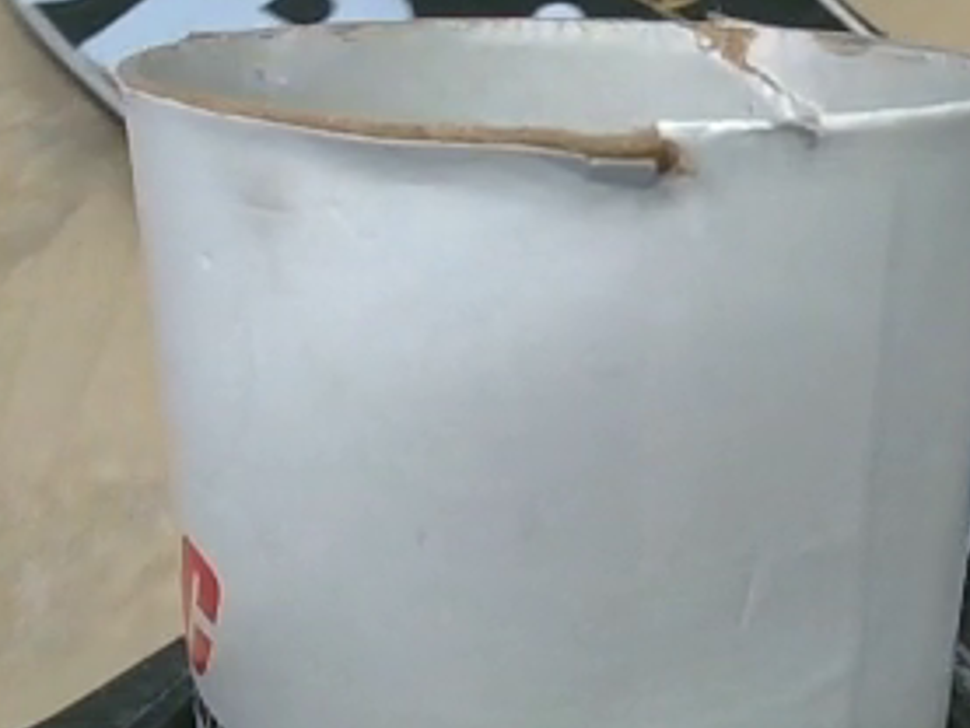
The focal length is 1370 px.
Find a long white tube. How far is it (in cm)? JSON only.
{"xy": [569, 376], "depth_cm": 7.6}
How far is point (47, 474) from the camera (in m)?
0.444
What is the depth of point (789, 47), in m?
0.123
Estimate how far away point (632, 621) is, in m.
0.082
